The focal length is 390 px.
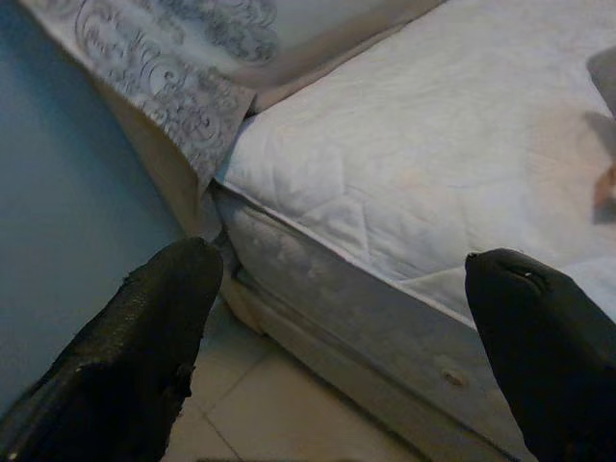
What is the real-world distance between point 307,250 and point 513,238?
0.28m

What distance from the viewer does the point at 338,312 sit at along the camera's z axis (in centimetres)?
61.5

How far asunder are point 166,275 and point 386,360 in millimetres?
564

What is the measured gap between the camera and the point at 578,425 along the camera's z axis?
2.51 inches

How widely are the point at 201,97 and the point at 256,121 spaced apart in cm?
10.3

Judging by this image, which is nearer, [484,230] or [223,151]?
[484,230]

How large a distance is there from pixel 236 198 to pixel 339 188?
0.19m

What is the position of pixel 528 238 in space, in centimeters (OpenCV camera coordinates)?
(22.0, 0.2, 40.0)

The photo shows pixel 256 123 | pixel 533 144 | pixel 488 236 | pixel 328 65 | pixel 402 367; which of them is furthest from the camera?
pixel 328 65

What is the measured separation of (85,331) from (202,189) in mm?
610

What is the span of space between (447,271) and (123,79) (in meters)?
0.51

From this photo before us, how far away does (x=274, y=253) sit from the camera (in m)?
0.65

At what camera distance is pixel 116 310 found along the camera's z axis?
6.6cm

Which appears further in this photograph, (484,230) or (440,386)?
(440,386)

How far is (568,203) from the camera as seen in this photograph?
410mm

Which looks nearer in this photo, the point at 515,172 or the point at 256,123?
the point at 515,172

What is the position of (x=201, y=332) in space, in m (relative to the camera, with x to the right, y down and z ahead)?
(-0.026, 0.022, 0.090)

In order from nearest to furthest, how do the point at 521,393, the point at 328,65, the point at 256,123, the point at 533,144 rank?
the point at 521,393 < the point at 533,144 < the point at 256,123 < the point at 328,65

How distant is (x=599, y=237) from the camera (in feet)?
1.23

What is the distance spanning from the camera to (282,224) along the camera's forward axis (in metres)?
0.60

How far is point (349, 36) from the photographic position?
32.53 inches

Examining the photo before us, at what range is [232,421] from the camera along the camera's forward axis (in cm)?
90.0

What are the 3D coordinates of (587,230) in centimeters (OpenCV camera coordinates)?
(26.9, -0.6, 38.3)
